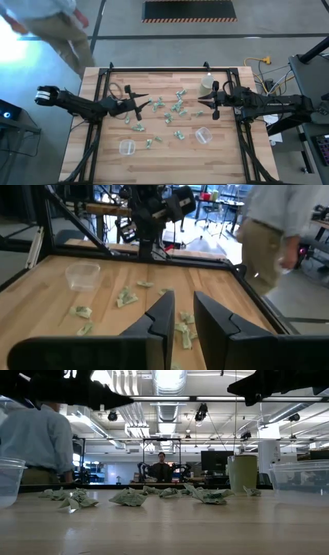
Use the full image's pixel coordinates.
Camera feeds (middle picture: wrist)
Laterally, the sachets near (125, 298) lies away from the gripper tips by 13.8 centimetres left.
In the gripper's forward direction, the gap from the tips to the sachets near (125, 298) measures 34.6 centimetres.
